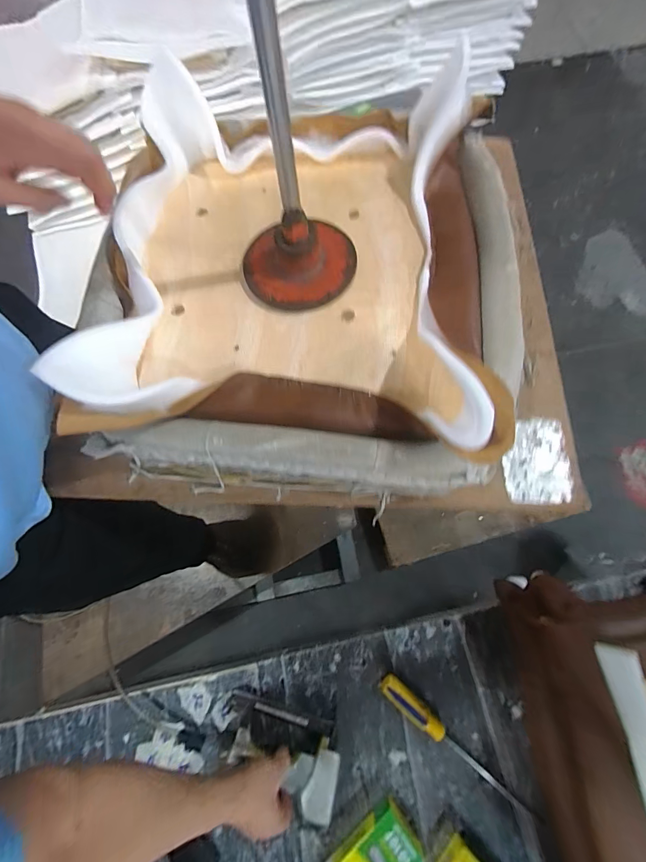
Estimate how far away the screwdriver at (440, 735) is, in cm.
55.6
